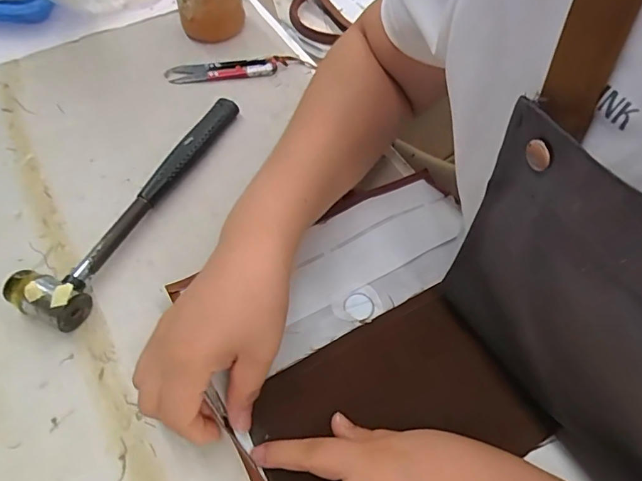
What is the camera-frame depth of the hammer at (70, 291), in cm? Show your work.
Edge pixels: (6, 302), (238, 107)
Real size parallel to the image plane ~ 24.7 cm
Size in pixels = sqrt((238 - 6)**2 + (302 - 107)**2) = 303 px
Focal length ~ 470 px
Distance = focal length * real size / size in pixels = 470 * 24.7 / 303 = 38.3 cm
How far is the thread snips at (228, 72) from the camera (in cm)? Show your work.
Edge pixels: (164, 76), (278, 66)
Real size parallel to the image plane ~ 11.4 cm
Size in pixels = sqrt((278 - 164)**2 + (76 - 66)**2) = 114 px
Distance = focal length * real size / size in pixels = 470 * 11.4 / 114 = 47.0 cm
